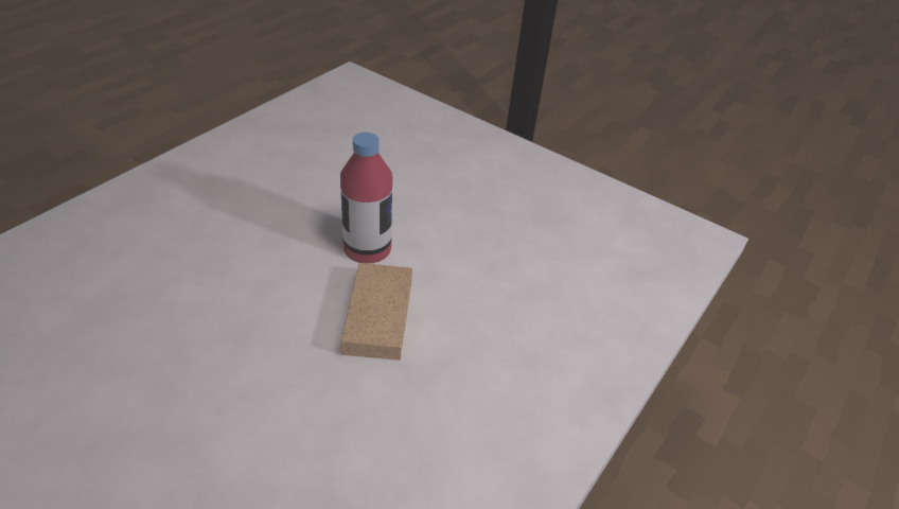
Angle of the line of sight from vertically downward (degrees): 48
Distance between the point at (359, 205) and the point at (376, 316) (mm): 133
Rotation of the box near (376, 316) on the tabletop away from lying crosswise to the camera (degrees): 87
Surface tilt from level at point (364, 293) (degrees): 0
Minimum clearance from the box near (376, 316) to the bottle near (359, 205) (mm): 23
